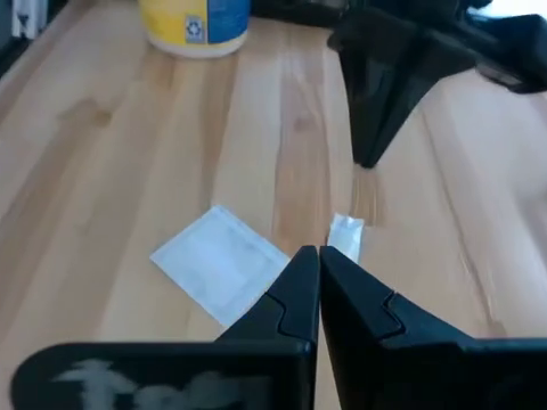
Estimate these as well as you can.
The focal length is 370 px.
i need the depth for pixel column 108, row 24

38.3 centimeters.

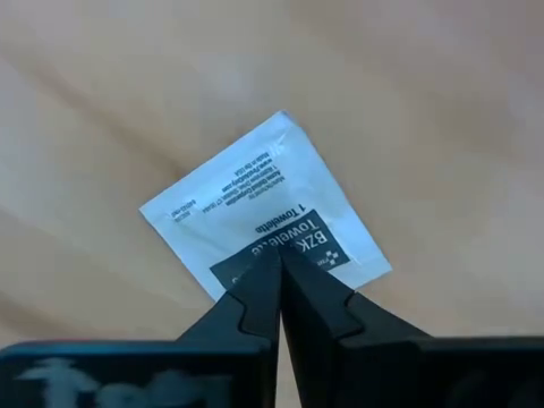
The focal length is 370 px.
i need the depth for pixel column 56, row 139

8.2 centimeters.

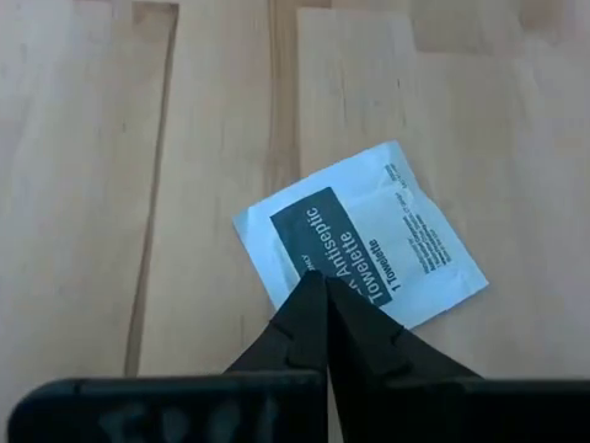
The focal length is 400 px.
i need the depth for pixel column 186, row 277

11.7 centimeters.

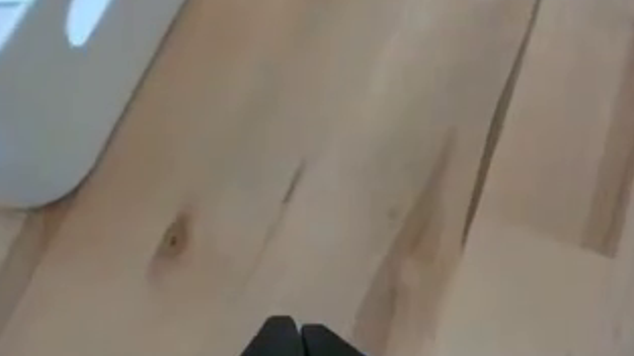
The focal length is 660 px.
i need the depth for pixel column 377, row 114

22.3 centimeters.

